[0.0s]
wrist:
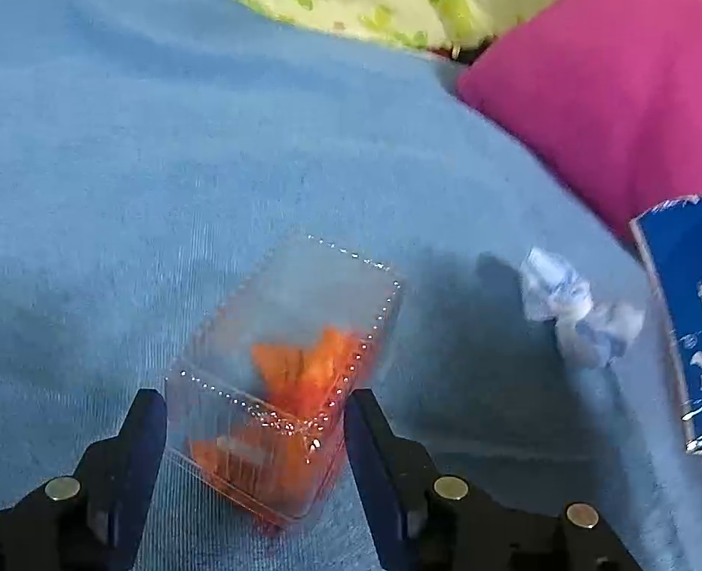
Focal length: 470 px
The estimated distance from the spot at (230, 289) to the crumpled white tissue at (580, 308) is 0.177 m.
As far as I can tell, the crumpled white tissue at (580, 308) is 0.223 m from the camera.
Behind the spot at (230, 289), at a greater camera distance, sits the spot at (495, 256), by 0.077 m.
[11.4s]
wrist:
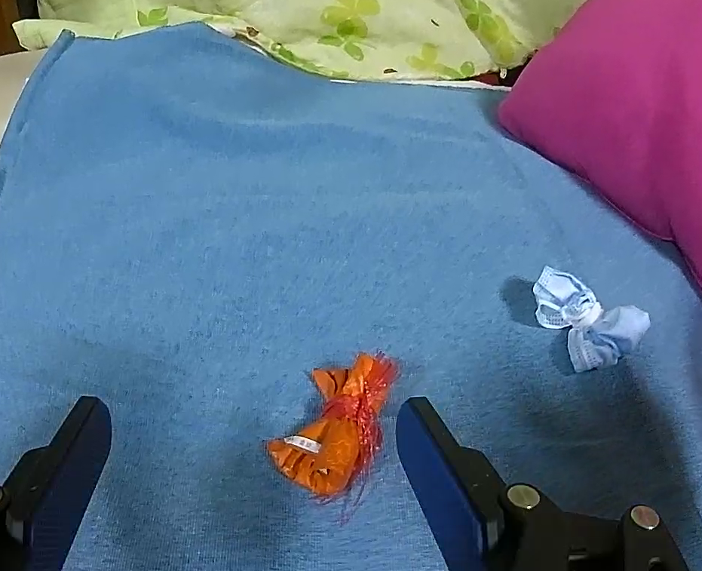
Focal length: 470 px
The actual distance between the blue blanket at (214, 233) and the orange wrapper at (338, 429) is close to 0.182 m.
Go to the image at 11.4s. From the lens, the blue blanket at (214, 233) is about 0.322 m away.
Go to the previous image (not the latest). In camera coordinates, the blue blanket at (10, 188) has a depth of 0.186 m.
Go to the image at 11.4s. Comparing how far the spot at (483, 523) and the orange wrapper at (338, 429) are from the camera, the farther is the orange wrapper at (338, 429).
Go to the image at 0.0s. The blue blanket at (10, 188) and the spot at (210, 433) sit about 0.180 m from each other.
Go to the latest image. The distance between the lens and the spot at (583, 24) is 0.409 m.
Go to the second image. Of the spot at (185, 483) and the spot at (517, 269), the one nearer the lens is the spot at (185, 483).
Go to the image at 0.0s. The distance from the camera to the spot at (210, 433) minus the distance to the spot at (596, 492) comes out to -0.072 m.
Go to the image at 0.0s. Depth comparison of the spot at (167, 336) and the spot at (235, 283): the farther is the spot at (235, 283).
